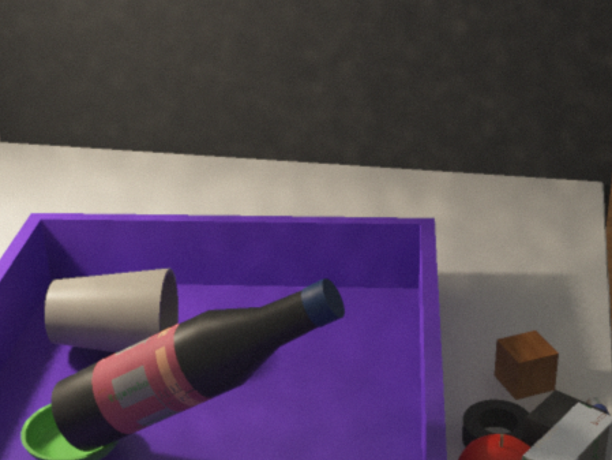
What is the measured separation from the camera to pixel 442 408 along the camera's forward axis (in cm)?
76.0

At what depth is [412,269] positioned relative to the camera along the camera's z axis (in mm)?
1040

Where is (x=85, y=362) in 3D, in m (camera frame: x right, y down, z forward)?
(-0.198, 0.119, 0.953)

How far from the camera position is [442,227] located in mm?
1170

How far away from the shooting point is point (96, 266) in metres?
1.068

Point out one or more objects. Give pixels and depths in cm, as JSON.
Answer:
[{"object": "cup", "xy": [111, 309], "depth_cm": 91.3}]

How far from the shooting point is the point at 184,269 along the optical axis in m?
1.061

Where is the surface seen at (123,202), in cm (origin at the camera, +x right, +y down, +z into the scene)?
(-21.4, -3.2, 124.7)

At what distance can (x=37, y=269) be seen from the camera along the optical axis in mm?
1040

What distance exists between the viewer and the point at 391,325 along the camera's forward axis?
3.252ft

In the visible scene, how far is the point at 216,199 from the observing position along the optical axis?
1.247 m

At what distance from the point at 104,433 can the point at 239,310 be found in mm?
141
